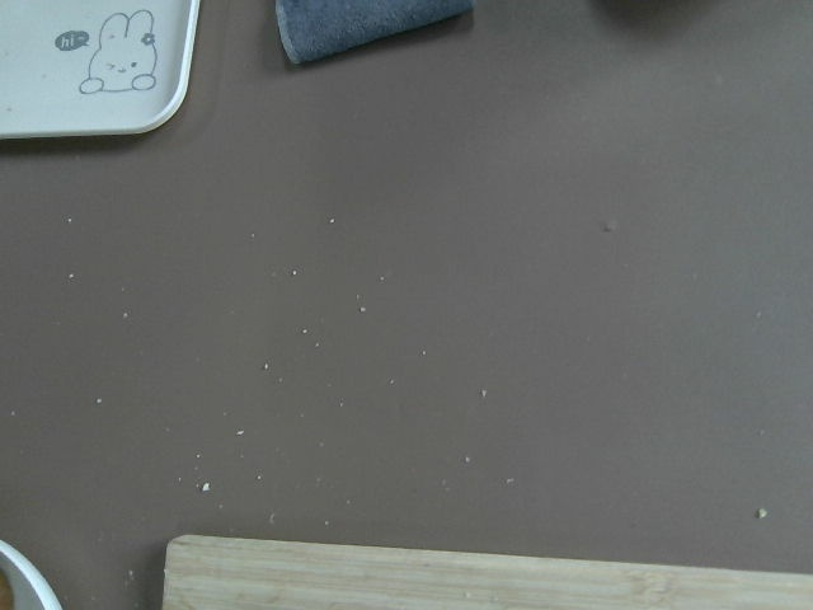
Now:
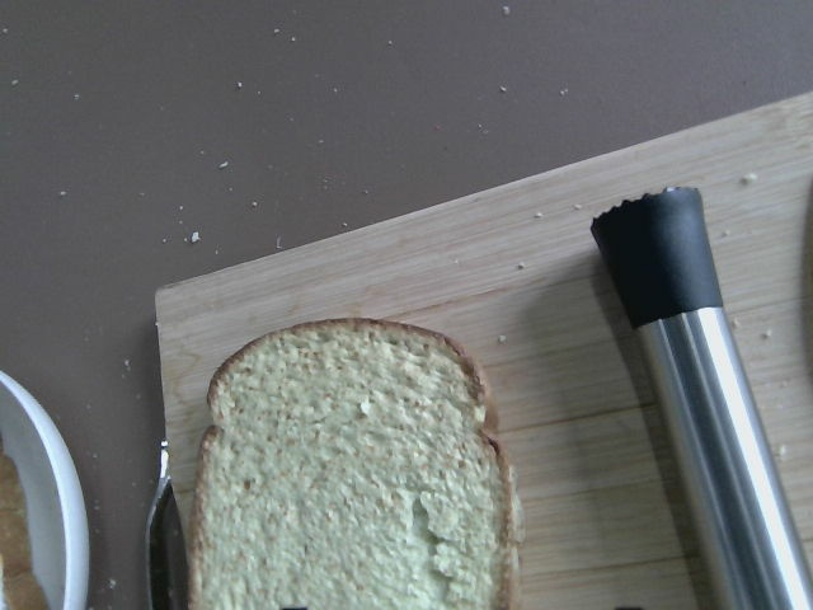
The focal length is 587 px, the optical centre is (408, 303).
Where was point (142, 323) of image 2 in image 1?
[149, 544]
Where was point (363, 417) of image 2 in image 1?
out of view
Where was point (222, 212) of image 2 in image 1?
[231, 471]
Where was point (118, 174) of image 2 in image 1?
[149, 402]
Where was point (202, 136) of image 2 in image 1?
[226, 397]
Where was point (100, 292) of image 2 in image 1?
[118, 503]
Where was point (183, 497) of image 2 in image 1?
out of view
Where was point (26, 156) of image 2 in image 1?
[69, 352]
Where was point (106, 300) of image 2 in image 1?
[121, 511]
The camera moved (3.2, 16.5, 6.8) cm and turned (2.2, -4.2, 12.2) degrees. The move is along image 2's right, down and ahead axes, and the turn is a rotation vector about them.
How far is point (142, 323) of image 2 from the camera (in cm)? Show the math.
Match in image 1: (149, 544)
Lens distortion: small
Corrected for the turn = (149, 544) rotated by (-2.2, 4.2, -12.2) degrees = (252, 609)
Parallax in y = 609 - 323 = 286 px
Pixels from centre = 609 - 303 = 306 px
Depth = (focal length * move down - pixels from centre * move ahead) / parallax = (587 * 16.5 - 306 * 6.8) / 286 = (9685.5 - 2080.8) / 286 = 7604.7 / 286 = 26.6 cm
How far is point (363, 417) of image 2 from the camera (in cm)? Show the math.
Match in image 1: out of view, so can't triangulate
Depth by eye ~ 18.5 cm
